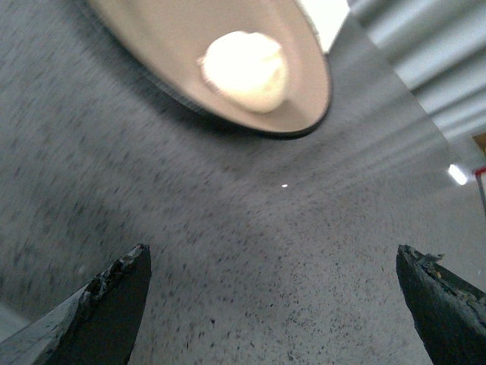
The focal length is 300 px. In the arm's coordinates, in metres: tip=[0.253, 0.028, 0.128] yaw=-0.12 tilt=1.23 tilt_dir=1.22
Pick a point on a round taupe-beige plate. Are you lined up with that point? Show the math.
Round taupe-beige plate: pixel (168, 33)
Going straight down, the gripper lands at: (171, 308)
Gap right in the image: about -0.046 m
Gap up in the image: about 0.178 m
Image right, in the arm's axes = (cos(yaw), sin(yaw)) = (cos(-0.12), sin(-0.12)) = (0.993, -0.120)
Image up, in the arm's axes = (-sin(yaw), cos(yaw)) = (0.120, 0.993)
Move = gap right * image right + gap up * image up = -0.046 * (0.993, -0.120) + 0.178 * (0.120, 0.993) = (-0.024, 0.182) m
New position = tip + move = (0.253, 0.028) + (-0.024, 0.182) = (0.229, 0.210) m
Distance to move = sqrt((-0.024)^2 + 0.182^2) = 0.184 m
Lined up (within 0.02 m)? 0.184 >= 0.02, so no
